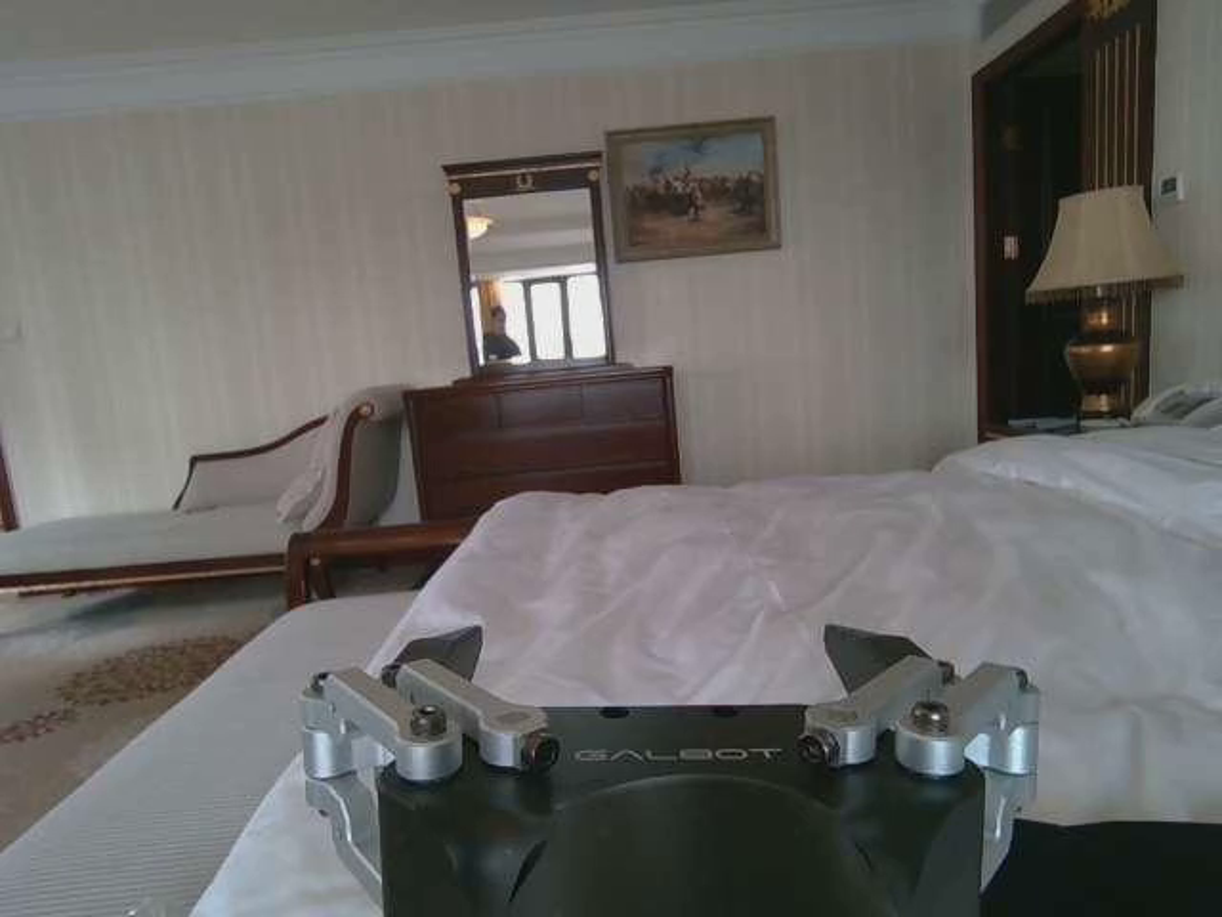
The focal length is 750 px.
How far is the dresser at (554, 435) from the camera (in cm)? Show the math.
Actual span: about 114.6 cm
Endpoints: (412, 455), (673, 420)
Span in pixels = sqrt((673 - 412)^2 + (455 - 420)^2) = 263 px
Depth = focal length * actual span / span in pixels = 750 * 114.6 / 263 = 326.8 cm
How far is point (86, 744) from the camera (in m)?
2.105
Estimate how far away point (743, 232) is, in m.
3.631
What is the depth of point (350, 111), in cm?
350.0
